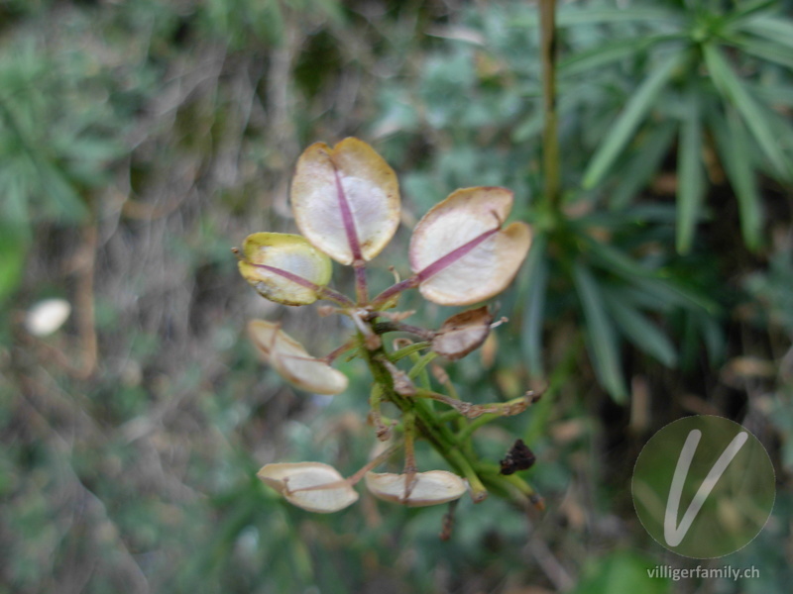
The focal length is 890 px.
Measured from the camera, the papery seed pod seen at (346,200) is 7.1 cm away.
The real-world width of the green plant stem seen at (424,422) is close to 0.2 cm.
The estimated distance from the narrow pointed leaf seen at (689,176) to the papery seed pod seen at (346,200) is 5.3 cm.
From where the picture was taken, the green plant stem seen at (424,422) is about 7.1 cm away.
